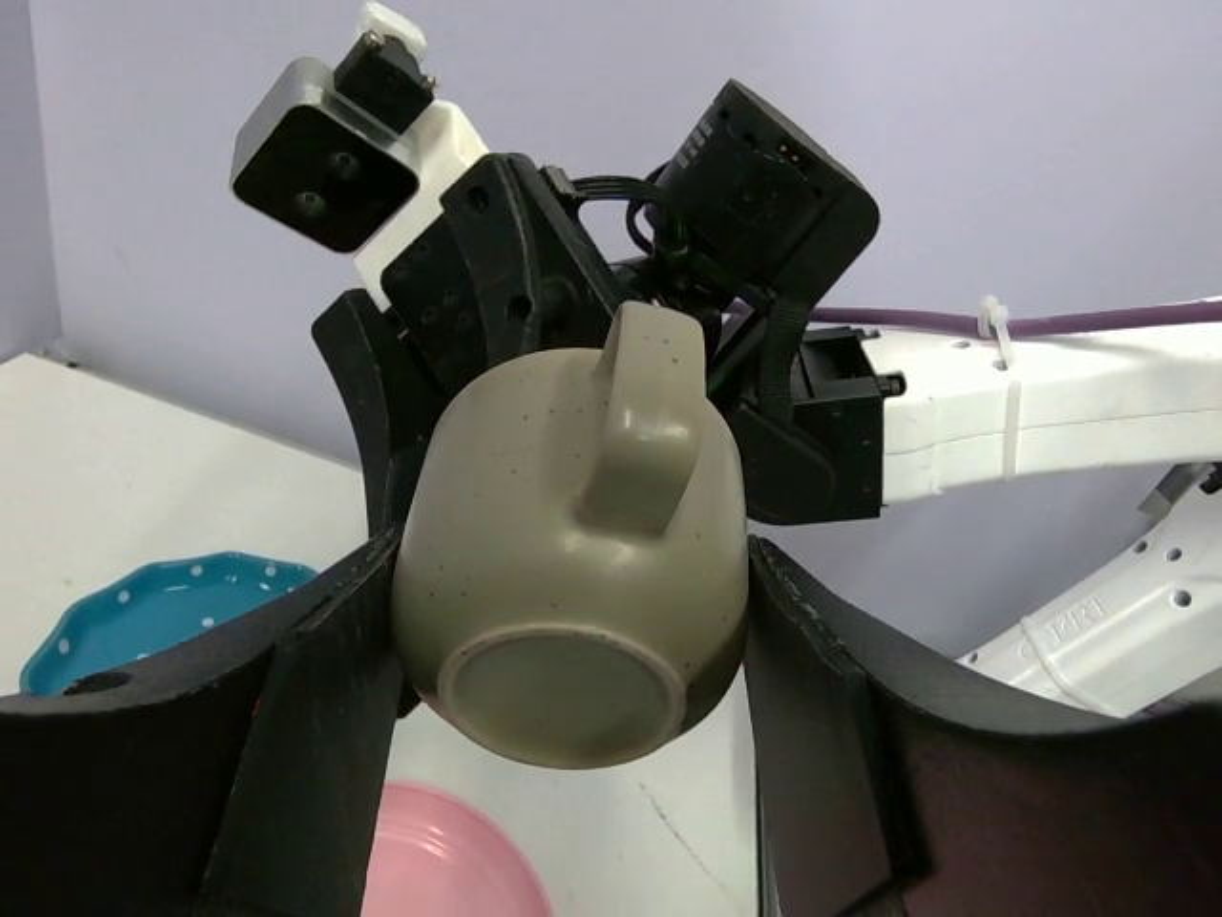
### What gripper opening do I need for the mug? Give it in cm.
5.4

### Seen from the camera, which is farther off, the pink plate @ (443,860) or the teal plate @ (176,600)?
teal plate

